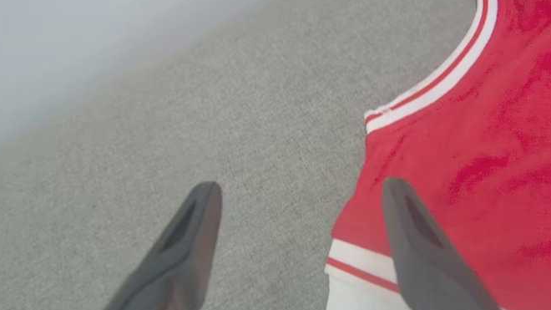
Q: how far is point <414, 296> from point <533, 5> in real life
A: roughly 9.4 in
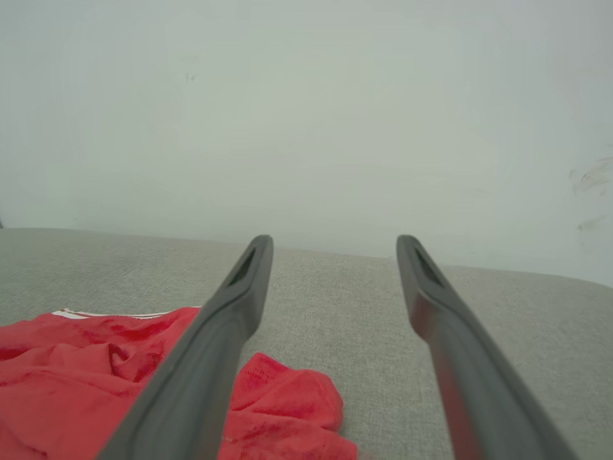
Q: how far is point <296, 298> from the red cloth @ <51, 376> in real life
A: roughly 8.5 in
